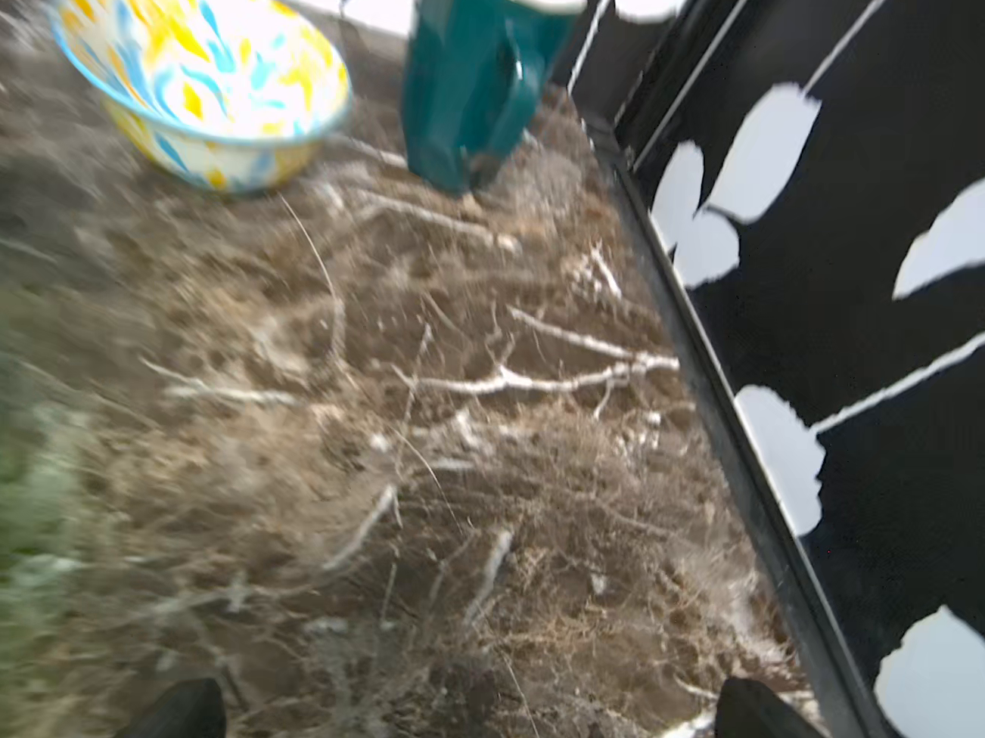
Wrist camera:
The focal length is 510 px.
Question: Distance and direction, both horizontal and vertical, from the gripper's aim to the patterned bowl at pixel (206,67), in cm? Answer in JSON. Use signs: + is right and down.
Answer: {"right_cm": -13.9, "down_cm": -11.8}

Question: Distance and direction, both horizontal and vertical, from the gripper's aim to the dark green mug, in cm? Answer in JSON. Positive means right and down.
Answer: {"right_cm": 0.4, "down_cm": -11.9}

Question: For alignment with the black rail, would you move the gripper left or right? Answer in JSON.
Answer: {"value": "right"}

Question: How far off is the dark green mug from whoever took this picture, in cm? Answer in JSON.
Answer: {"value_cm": 25.3}

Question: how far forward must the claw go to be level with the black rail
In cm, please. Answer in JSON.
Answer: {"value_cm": 24.9}

